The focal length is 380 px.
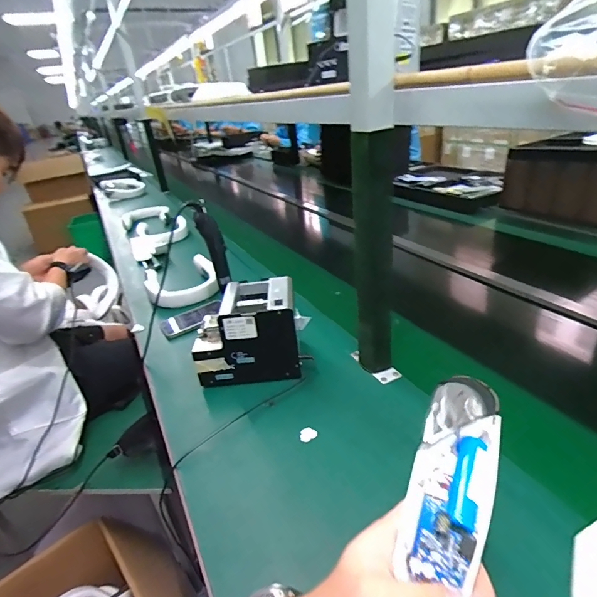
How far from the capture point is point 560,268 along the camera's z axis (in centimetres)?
124.7

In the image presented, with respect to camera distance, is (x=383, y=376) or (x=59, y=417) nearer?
(x=383, y=376)

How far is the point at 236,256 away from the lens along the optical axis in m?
1.342

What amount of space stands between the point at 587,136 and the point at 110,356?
1.691 m

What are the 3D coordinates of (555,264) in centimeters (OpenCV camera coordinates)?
(83.9, -11.2, 125.3)

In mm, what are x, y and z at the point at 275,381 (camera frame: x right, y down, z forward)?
(-40, 146, 675)

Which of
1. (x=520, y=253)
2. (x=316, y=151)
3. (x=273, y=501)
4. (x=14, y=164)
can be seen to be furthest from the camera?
(x=316, y=151)

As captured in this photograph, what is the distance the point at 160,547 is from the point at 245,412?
2.468ft

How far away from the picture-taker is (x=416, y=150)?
2.456 m

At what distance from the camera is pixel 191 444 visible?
0.567 metres

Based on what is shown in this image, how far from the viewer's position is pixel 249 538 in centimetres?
52.7

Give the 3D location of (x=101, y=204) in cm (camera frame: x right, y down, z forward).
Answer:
(-108.8, -51.9, 212.2)

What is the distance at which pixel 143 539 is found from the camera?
3.469 ft

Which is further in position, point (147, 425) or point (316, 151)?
point (316, 151)

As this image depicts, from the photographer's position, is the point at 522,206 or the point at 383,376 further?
the point at 522,206

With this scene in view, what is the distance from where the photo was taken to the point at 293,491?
0.558 metres

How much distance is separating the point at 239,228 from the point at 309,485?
37.93 inches

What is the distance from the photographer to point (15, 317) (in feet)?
2.590

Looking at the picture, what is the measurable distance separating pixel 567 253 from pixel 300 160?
5.806 ft

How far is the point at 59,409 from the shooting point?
0.902 m

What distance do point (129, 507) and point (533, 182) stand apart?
159.1cm

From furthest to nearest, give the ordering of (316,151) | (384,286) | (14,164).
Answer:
(316,151), (14,164), (384,286)

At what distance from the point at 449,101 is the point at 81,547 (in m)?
1.218
